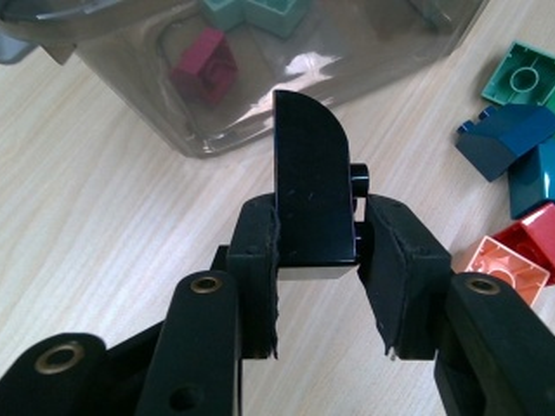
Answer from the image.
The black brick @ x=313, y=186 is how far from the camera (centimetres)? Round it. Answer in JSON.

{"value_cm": 10}

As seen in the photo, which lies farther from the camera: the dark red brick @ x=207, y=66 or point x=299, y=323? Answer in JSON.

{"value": "point x=299, y=323"}

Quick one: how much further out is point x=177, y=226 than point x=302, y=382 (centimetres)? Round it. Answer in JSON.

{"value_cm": 3}

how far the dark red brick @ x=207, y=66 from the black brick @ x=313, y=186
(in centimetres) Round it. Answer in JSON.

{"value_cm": 9}

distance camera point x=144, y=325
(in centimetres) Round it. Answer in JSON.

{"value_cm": 20}

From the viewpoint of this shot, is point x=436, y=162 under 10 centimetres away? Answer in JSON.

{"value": false}

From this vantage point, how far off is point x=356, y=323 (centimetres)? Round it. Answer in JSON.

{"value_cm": 19}

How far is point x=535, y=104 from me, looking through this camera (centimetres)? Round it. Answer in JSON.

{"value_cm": 21}

